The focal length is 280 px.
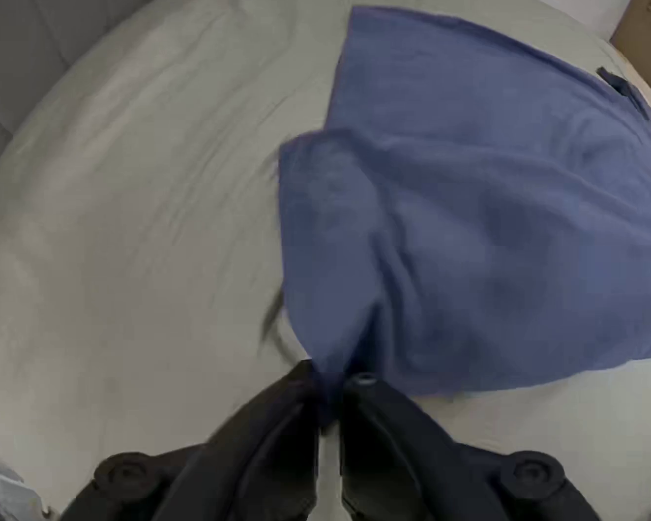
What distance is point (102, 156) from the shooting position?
6.58 inches

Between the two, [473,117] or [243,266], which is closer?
[243,266]

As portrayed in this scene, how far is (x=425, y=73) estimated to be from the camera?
181 millimetres

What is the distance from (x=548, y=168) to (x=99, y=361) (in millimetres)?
308

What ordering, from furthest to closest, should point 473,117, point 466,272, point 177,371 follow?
point 473,117, point 466,272, point 177,371

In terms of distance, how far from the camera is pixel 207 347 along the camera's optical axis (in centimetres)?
11.9

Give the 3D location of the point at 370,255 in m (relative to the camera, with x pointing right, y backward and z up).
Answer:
(0.022, -0.136, 0.002)

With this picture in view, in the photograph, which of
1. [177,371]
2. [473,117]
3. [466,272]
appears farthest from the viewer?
[473,117]

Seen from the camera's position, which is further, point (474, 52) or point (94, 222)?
point (474, 52)

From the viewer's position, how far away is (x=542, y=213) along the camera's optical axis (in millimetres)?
140

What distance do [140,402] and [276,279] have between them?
95mm

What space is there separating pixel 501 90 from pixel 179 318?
0.921 ft

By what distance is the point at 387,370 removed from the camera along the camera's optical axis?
4.84 inches

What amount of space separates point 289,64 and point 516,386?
0.278 metres

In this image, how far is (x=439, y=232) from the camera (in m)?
0.143

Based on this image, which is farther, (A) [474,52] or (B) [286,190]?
(A) [474,52]

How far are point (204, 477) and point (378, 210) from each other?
0.135 metres

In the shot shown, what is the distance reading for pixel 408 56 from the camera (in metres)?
0.188

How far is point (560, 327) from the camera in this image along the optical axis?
120 millimetres

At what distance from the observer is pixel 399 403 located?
0.076 meters

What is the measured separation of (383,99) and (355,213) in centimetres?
9.9

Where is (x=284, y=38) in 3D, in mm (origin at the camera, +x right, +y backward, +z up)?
(-41, -217, 218)

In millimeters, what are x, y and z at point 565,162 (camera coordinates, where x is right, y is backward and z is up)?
(184, -153, 73)
